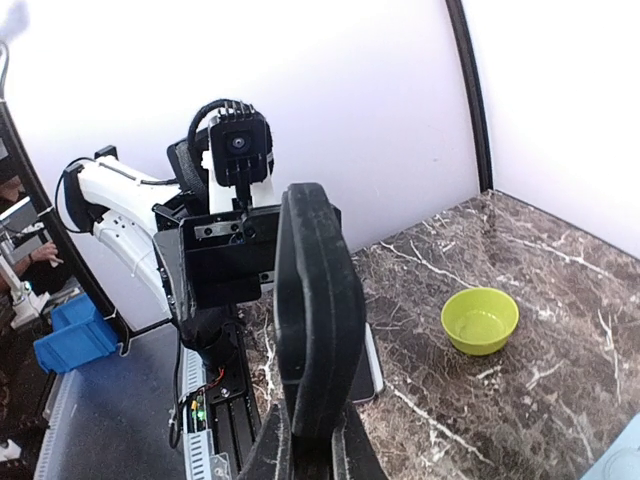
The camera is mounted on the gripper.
**Which one's nearer, the spot at x=233, y=413 or the spot at x=216, y=139?**
Should be the spot at x=216, y=139.

**I need the actual distance from the spot at x=19, y=313 to the spot at x=60, y=44, not the on-screen one. Round it.**
Looks like 98 cm.

**How far does the camera sit from the spot at x=425, y=386? Round it.**
Looks like 42 cm.

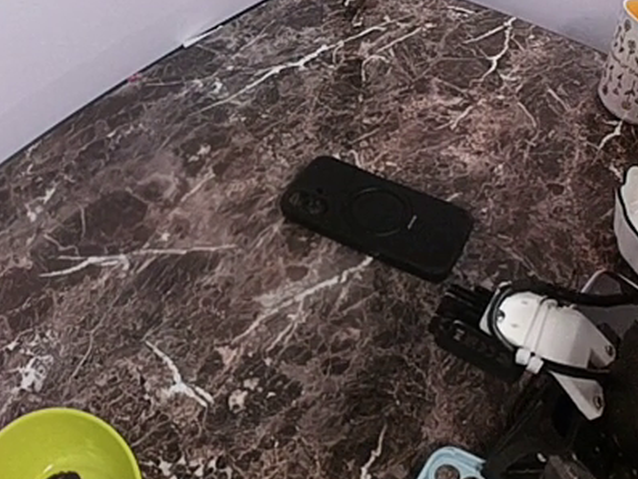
**Which one's nearer, the spot at x=161, y=37 or the spot at x=261, y=150?**
Should be the spot at x=261, y=150.

**I need the actual distance from the spot at x=130, y=418 to the spot at x=161, y=37, not the on-screen one. Round it.**
Looks like 48 cm.

**How far does the camera sit from the spot at x=360, y=94? Round it.**
Looks like 57 cm.

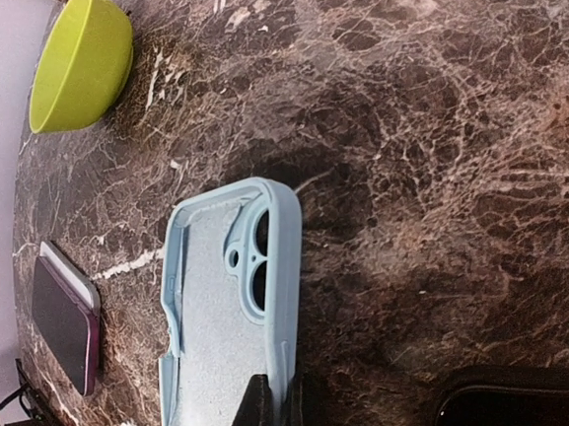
**Which one's nearer, the spot at x=274, y=415 or the spot at x=331, y=388?**
Should be the spot at x=274, y=415.

**I need the actual distance from the spot at x=387, y=181 to the spot at x=555, y=71, not the on-screen one. Round it.**
Looks like 7 cm.

**How far does the camera sit from the spot at x=396, y=232? Round it.**
Looks like 10 cm.

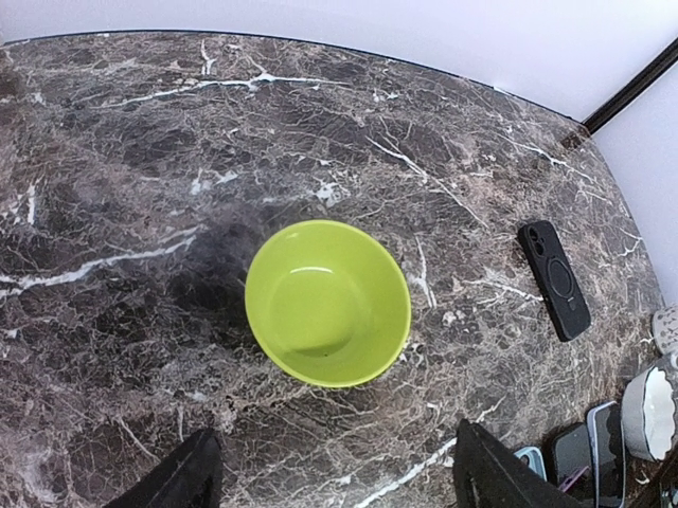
**Which one's nearer, the spot at x=196, y=407 or the spot at x=459, y=196?**
Should be the spot at x=196, y=407.

**I need the actual distance from the spot at x=106, y=133 to the spot at x=459, y=196, not the on-screen one. Round it.**
Looks like 37 cm.

**How far does the camera sit from the spot at x=546, y=179? Round it.**
Looks like 49 cm.

